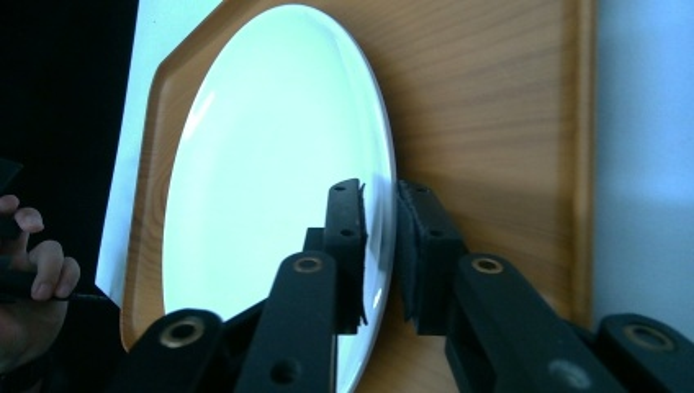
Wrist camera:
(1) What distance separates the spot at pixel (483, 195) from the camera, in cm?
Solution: 10.1 centimetres
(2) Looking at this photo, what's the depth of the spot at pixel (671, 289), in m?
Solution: 0.073 metres
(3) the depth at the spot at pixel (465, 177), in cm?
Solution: 10.6 centimetres
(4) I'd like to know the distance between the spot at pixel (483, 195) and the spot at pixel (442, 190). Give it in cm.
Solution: 1.4 centimetres
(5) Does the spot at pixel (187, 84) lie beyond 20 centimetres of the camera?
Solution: yes
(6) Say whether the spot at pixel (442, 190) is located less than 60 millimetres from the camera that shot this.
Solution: no
